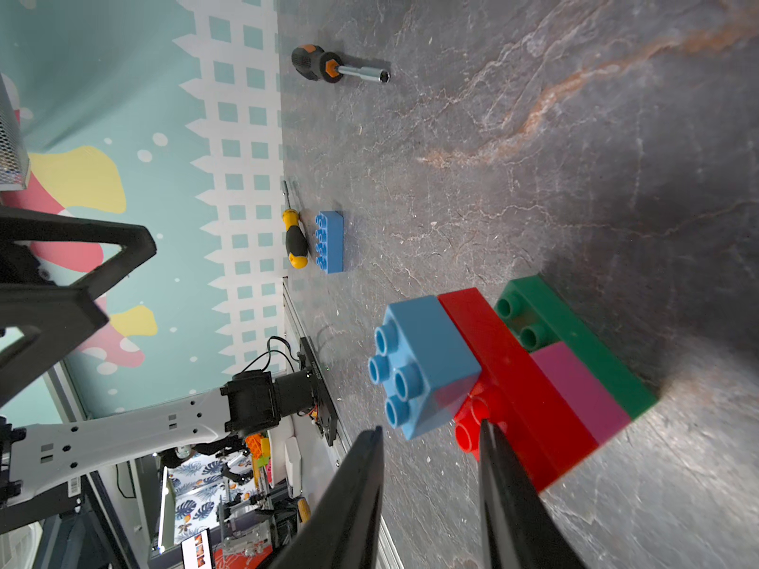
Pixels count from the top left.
**Question:** How far are you from the small blue brick @ (x=424, y=366)? Measure from the fingertips. In centimeters, please.
**Answer:** 2.6 cm

**Question:** How far are you from the orange-and-black screwdriver @ (x=319, y=64)? Measure from the fingertips.
Options: 64.1 cm | 33.8 cm
**Answer:** 33.8 cm

